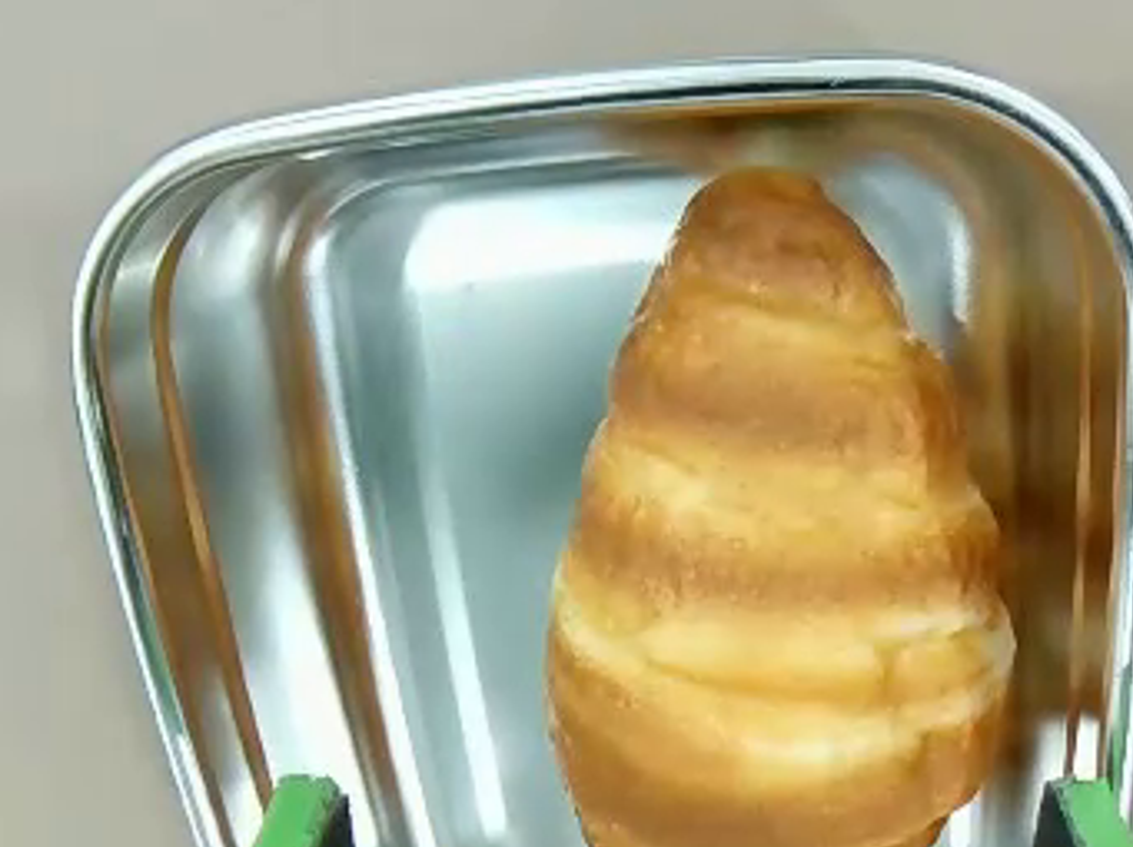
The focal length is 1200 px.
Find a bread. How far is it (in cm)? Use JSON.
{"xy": [769, 579], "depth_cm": 15.1}
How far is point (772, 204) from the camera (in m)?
0.155
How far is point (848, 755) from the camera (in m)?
0.154
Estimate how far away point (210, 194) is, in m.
0.138
